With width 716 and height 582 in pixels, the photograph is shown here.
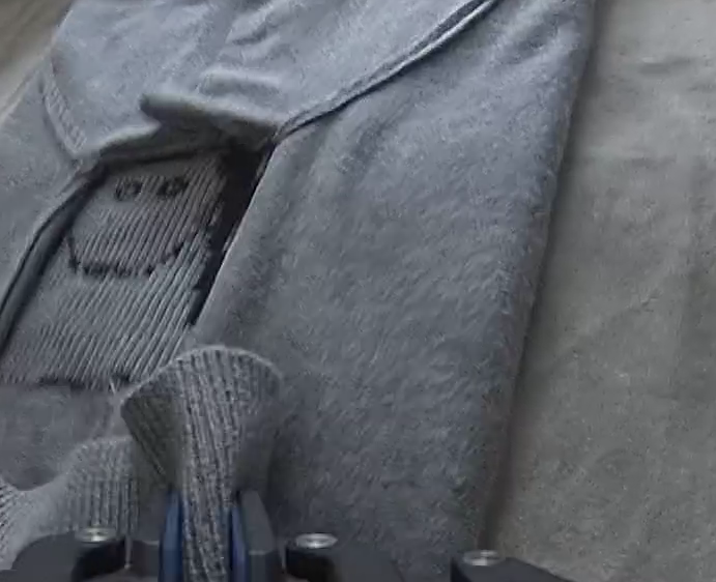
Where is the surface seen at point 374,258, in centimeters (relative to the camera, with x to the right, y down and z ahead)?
(0.5, -0.9, 22.5)

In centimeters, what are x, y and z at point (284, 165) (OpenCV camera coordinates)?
(-2.5, -4.4, 26.4)

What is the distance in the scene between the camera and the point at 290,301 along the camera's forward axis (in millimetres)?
222

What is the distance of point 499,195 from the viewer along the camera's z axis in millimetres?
220

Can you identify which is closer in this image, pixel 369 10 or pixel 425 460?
pixel 425 460

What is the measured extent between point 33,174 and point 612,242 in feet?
0.807

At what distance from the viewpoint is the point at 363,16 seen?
1.091 ft

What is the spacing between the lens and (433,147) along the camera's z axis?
9.81 inches

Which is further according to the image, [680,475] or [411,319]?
[411,319]

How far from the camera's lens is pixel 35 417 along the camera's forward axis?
0.230 meters

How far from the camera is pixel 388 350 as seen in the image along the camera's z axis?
0.199 metres

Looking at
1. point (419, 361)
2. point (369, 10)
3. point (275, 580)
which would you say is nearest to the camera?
point (275, 580)

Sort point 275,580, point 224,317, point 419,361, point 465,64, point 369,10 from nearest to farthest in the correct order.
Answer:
point 275,580 → point 419,361 → point 224,317 → point 465,64 → point 369,10

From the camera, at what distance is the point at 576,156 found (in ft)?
0.789

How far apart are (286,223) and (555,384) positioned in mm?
102

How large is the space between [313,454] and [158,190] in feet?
0.487

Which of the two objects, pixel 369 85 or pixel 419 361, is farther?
pixel 369 85

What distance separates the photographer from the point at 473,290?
200 millimetres

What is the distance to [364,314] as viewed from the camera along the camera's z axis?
0.211 meters

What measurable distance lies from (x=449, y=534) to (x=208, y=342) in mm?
95

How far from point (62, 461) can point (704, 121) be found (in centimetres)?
23.3

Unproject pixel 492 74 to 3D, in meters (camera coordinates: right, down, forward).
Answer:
(0.050, -0.077, 0.269)

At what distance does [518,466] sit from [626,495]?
0.027 m
